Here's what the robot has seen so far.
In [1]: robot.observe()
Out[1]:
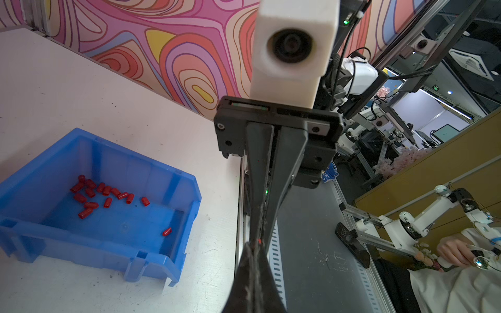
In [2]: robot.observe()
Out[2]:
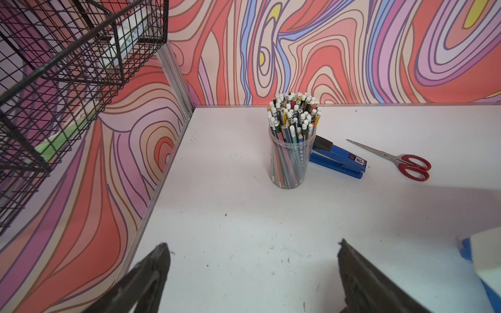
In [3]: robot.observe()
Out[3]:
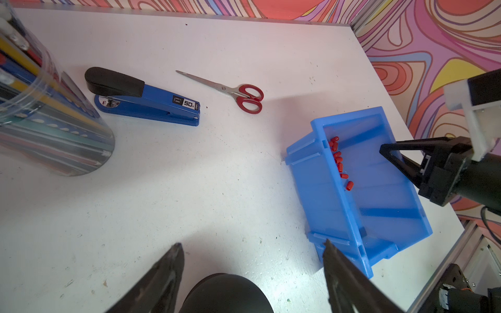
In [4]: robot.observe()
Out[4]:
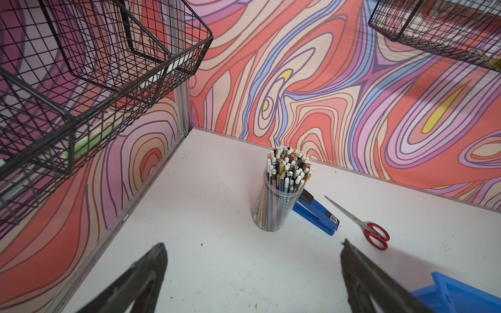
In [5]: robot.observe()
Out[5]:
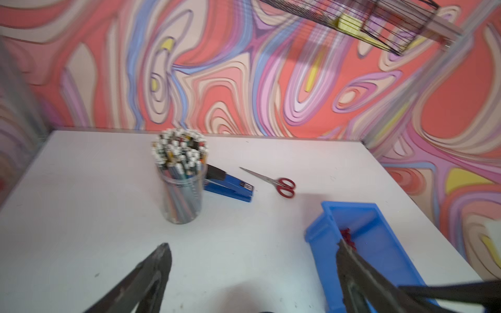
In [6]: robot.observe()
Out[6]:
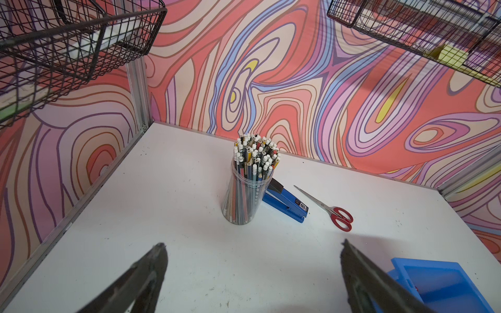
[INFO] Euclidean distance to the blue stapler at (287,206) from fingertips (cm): 38.0
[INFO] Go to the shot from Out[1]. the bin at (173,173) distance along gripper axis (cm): 22.0
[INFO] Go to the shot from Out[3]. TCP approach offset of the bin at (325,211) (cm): 14.6
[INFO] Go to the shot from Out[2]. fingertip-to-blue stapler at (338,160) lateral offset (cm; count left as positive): -19.8
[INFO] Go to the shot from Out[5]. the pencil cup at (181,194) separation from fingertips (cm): 25.5
